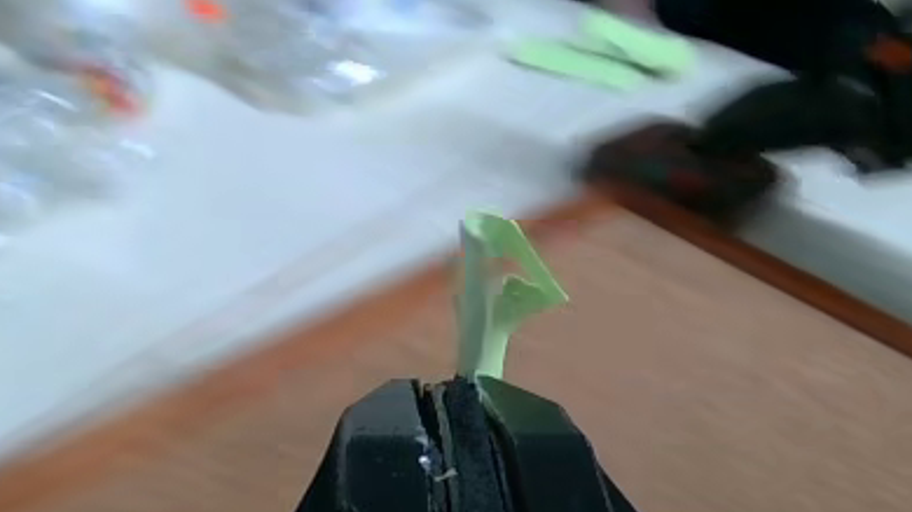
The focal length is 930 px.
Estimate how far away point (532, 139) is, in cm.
50.0
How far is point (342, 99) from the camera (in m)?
0.508
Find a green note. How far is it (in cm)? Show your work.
Pixel: (553, 57)
Edge pixels: (512, 46), (646, 80)
Size in the image = √((646 − 512)² + (80 − 46)²) = 138 px
Actual size ≈ 8.8 cm
Depth = focal length × actual size / size in the image = 930 × 8.8 / 138 = 59.3 cm
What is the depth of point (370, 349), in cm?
33.0
